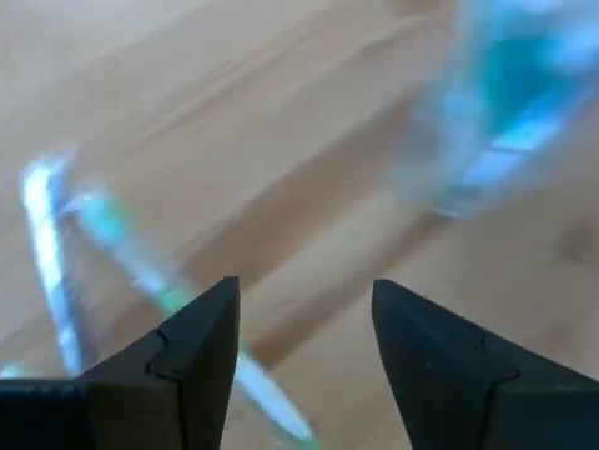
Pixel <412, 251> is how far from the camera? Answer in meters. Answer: 0.266
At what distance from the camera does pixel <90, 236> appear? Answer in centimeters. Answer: 22.4
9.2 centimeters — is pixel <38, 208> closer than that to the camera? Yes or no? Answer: no
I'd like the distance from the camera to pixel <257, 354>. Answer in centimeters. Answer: 22.8
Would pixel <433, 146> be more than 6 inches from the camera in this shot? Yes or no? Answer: yes
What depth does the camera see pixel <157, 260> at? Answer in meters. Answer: 0.229
